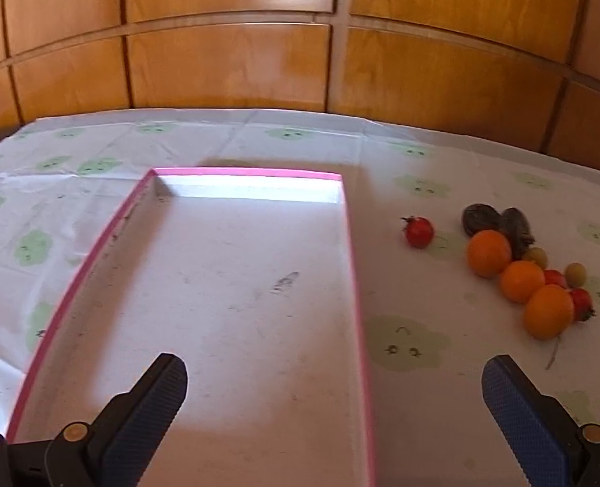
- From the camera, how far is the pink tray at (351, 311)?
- Roughly 21.5 centimeters.
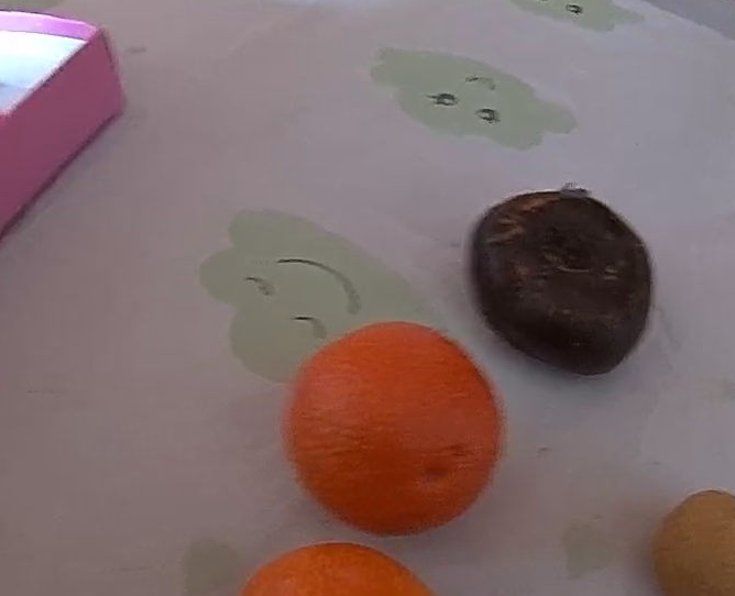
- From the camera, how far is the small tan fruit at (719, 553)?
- Roughly 11.0 centimeters.
